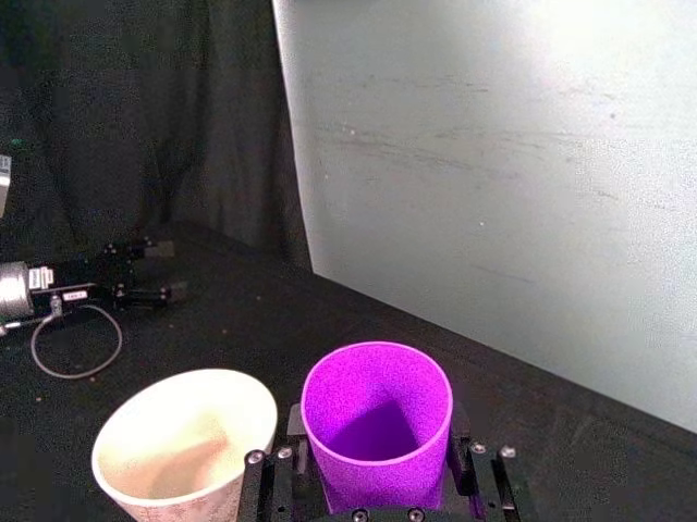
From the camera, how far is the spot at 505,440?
41.0 cm
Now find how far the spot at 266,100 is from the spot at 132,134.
29.1 cm
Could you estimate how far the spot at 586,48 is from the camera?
60.6 cm
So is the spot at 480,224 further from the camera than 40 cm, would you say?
yep
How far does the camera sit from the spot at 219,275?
71.7 cm
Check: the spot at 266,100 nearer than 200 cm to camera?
yep
